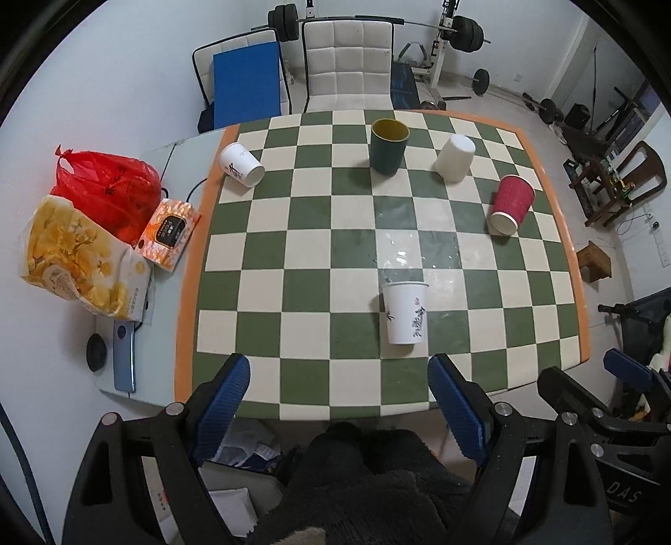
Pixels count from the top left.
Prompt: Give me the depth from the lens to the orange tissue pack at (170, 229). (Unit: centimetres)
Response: Somewhere near 42.3 centimetres.

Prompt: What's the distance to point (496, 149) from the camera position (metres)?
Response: 0.537 metres, roughly.

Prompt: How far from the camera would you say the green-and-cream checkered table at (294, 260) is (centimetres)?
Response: Looks like 45.5 centimetres.

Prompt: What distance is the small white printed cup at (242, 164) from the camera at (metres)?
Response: I'd say 0.457 metres.

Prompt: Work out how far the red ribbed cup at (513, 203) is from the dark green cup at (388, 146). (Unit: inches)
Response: Estimated: 10.8 inches.

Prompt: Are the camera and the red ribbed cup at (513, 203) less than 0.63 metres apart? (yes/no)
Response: Yes

